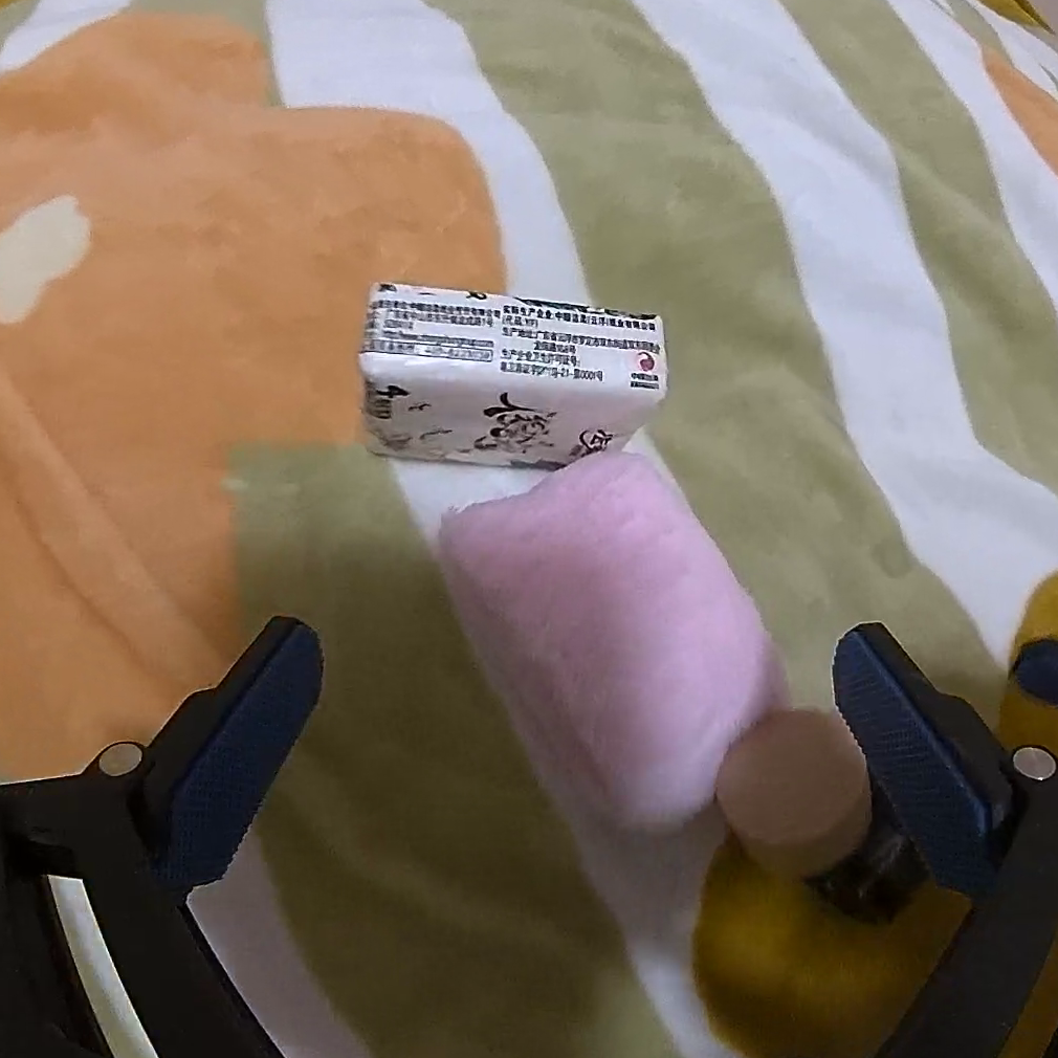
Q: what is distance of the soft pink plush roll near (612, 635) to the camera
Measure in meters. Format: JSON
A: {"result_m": 0.122}
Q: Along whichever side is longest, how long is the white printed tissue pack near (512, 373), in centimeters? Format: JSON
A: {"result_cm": 5.8}
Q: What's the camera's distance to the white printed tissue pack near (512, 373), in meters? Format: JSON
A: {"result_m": 0.119}
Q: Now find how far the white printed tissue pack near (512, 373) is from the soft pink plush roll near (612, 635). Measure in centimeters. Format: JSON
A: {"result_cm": 5.4}
